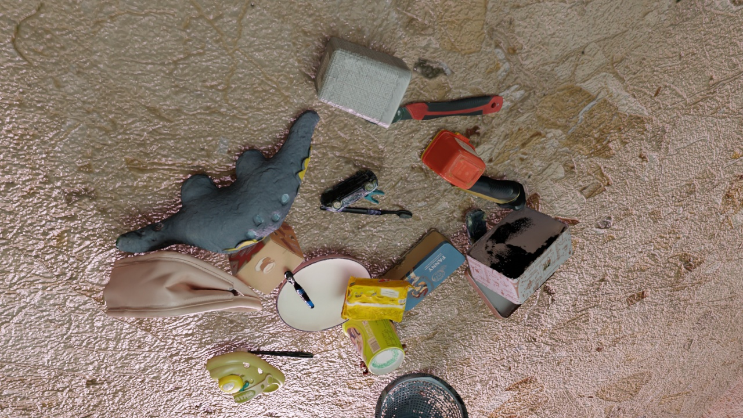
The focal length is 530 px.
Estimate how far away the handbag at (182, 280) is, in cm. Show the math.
Edge pixels: (105, 304), (258, 295)
Physical size ≈ 24.5 cm
Apparent size = √((258 - 105)² + (304 - 295)²) = 153 px
Distance = focal length × physical size / apparent size = 530 × 24.5 / 153 = 84.9 cm
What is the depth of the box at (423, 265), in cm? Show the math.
Edge pixels: (405, 310), (464, 256)
Physical size ≈ 16.4 cm
Apparent size = √((464 - 405)² + (310 - 256)²) = 80 px
Distance = focal length × physical size / apparent size = 530 × 16.4 / 80 = 108.7 cm
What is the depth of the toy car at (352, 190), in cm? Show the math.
Edge pixels: (321, 207), (375, 175)
Physical size ≈ 10.8 cm
Apparent size = √((375 - 321)² + (207 - 175)²) = 63 px
Distance = focal length × physical size / apparent size = 530 × 10.8 / 63 = 90.9 cm
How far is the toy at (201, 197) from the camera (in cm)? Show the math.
Edge pixels: (116, 246), (313, 134)
Physical size ≈ 34.5 cm
Apparent size = √((313 - 116)² + (246 - 134)²) = 227 px
Distance = focal length × physical size / apparent size = 530 × 34.5 / 227 = 80.6 cm
